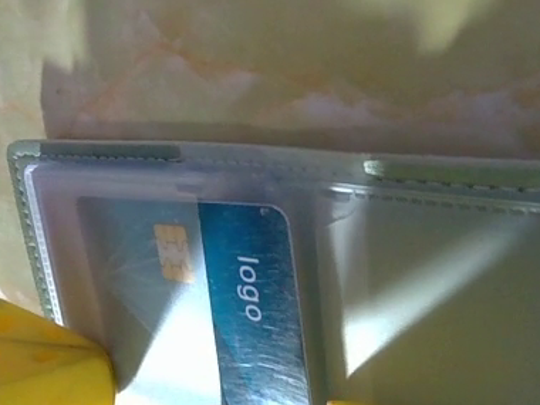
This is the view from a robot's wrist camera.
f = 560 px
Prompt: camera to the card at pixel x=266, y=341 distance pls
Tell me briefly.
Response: 9.8 cm from the camera.

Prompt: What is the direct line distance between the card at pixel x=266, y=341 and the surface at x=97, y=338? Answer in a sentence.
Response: The distance is about 5.2 cm.

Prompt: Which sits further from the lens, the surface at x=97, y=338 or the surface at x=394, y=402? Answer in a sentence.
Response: It would be the surface at x=97, y=338.

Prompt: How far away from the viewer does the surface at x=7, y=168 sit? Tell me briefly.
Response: About 15.8 cm from the camera.

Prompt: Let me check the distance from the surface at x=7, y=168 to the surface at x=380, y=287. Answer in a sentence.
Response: I get 12.0 cm.

